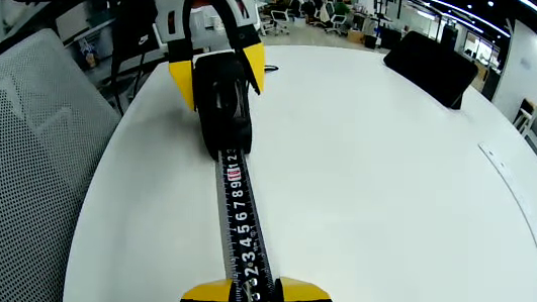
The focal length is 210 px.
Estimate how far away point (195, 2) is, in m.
0.151
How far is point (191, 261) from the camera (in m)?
0.137
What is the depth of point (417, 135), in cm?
22.0
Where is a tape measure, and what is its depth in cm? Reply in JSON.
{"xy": [247, 260], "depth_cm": 12.0}
